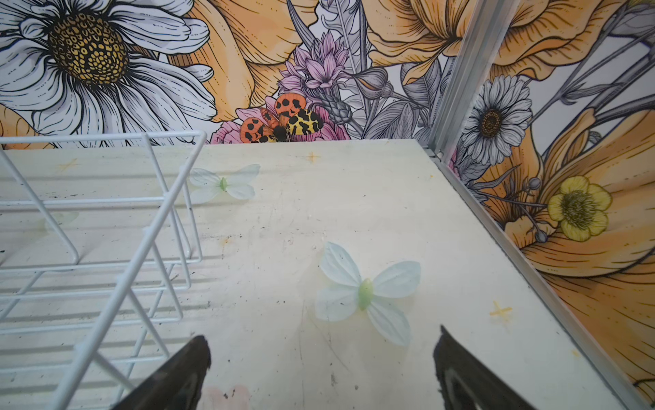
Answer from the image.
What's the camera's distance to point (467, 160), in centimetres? 41.2 centimetres.
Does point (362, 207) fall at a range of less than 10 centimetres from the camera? No.
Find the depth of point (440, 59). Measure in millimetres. 378 millimetres.
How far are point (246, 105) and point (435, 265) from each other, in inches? 14.5 inches.
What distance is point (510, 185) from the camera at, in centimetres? 32.9 centimetres.
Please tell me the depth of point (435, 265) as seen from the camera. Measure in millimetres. 243 millimetres.
